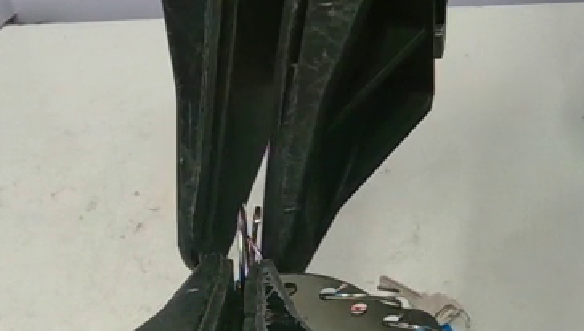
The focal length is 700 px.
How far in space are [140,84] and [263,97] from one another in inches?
20.72

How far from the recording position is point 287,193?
0.154 meters

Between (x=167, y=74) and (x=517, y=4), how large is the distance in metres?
0.373

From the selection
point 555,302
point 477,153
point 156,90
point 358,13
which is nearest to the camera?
point 358,13

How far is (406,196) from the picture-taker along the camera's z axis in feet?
1.572

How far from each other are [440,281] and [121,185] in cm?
26.8

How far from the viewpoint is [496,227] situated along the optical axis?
1.450 ft

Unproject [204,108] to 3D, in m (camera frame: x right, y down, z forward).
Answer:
(-0.021, -0.013, 0.164)

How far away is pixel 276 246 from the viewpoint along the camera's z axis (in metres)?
0.155

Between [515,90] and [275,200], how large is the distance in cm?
45.3

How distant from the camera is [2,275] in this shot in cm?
48.2

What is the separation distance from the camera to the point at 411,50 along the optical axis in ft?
0.610

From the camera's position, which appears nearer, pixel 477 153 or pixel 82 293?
pixel 82 293

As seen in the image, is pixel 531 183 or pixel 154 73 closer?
pixel 531 183

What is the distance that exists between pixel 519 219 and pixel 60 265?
1.021 ft

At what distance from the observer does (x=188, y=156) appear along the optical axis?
16.5cm

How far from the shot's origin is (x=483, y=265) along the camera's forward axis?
0.416 metres

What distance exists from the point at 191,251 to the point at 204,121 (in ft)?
0.102

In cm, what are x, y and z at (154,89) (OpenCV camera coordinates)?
(-13.4, -7.4, 67.5)

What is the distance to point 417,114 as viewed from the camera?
0.656ft

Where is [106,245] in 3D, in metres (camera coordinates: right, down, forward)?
(-0.133, 0.057, 0.492)

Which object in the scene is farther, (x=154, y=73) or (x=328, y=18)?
(x=154, y=73)

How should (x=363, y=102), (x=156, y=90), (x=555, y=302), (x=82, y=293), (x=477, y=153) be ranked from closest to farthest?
(x=363, y=102), (x=555, y=302), (x=82, y=293), (x=477, y=153), (x=156, y=90)
